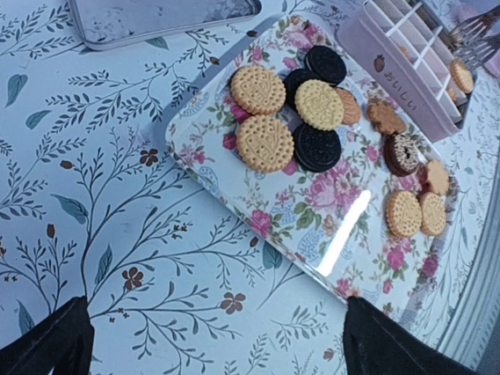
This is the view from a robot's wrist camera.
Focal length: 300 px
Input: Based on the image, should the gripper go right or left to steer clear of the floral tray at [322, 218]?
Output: left
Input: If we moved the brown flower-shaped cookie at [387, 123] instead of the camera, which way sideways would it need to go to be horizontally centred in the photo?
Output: left
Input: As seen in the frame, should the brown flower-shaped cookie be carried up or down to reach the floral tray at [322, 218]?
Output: down
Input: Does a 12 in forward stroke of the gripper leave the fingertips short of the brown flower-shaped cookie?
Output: no
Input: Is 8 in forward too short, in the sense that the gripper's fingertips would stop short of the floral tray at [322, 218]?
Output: no
